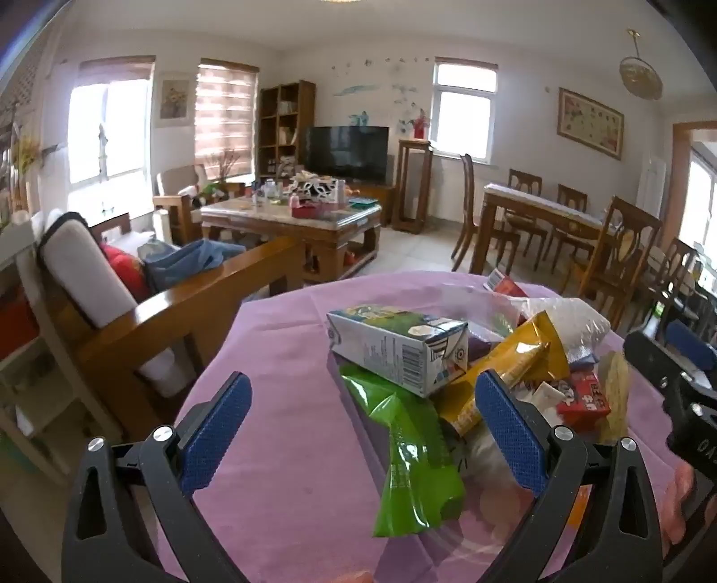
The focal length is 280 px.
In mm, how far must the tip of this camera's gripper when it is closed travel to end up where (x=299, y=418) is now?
111

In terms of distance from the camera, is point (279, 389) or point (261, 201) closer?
point (279, 389)

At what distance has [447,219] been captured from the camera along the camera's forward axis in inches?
131.82

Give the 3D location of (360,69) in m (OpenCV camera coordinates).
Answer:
(0.011, -3.237, 2.914)

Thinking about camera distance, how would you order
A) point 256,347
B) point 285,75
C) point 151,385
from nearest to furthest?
1. point 256,347
2. point 151,385
3. point 285,75

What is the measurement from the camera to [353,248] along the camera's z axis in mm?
2276

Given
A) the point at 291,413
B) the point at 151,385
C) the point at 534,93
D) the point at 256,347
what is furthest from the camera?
the point at 534,93

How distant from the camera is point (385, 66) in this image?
275.6cm

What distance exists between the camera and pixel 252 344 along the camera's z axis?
282mm

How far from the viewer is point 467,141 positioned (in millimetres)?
2871

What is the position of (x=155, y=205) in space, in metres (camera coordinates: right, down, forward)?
(-2.487, -1.160, 2.573)

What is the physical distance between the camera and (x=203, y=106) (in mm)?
2680

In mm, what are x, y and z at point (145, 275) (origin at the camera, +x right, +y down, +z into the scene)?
(-721, -84, 735)

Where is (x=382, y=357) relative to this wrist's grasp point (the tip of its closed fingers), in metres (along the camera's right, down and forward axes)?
(0.017, 0.005, 0.063)

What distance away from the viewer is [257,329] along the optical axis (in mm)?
303

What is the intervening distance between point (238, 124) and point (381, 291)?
4375 mm

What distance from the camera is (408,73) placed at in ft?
8.85

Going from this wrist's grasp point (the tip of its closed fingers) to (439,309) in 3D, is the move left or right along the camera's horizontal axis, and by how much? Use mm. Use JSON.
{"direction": "right", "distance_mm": 109}

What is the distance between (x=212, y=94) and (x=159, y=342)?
396.6cm

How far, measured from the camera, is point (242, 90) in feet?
10.10

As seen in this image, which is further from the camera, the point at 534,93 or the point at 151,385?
the point at 534,93

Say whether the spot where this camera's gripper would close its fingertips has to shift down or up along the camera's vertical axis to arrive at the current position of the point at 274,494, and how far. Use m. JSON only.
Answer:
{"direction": "down", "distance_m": 0.098}

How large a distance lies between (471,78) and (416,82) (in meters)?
0.71

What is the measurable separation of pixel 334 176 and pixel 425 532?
3.87m

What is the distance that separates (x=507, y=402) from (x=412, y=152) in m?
3.46

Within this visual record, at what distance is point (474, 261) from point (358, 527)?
6.866 ft

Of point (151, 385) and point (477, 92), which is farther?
point (477, 92)
